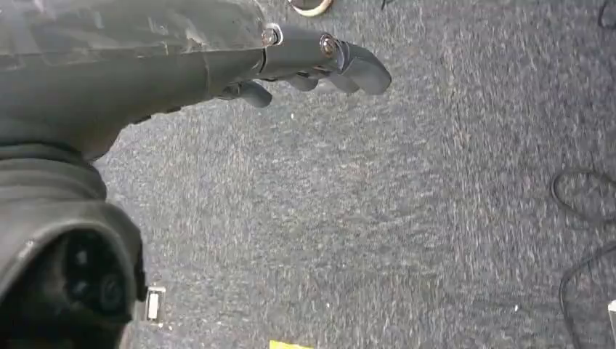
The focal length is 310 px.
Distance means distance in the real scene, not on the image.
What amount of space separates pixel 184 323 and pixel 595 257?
0.831 meters

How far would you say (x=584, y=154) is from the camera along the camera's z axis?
0.434 metres

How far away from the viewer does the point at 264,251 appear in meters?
0.689

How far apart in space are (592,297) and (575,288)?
19 mm

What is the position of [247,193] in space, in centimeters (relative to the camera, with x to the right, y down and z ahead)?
(-15.7, 4.2, 74.0)

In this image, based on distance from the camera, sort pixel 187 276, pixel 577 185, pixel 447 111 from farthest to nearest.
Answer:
1. pixel 187 276
2. pixel 447 111
3. pixel 577 185

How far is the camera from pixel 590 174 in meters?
0.428

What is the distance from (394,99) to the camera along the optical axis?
0.590m

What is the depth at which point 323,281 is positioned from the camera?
1.988 feet

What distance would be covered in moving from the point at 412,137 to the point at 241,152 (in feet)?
1.342

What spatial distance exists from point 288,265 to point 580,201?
50.5cm

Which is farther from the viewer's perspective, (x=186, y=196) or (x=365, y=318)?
(x=186, y=196)

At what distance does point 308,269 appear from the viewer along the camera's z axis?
24.72 inches

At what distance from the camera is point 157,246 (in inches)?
34.42

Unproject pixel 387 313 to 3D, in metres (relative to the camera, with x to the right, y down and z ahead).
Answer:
(0.128, 0.238, 0.536)

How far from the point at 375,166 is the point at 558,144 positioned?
0.915 ft

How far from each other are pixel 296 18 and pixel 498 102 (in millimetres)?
492

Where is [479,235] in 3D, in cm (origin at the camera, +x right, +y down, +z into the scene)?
(26.1, 9.5, 48.7)

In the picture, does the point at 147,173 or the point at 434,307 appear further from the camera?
the point at 147,173

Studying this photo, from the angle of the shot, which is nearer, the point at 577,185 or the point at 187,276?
the point at 577,185

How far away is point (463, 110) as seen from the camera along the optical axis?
0.524 m

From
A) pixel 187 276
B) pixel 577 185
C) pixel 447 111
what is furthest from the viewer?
pixel 187 276

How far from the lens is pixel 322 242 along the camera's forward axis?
0.620 meters
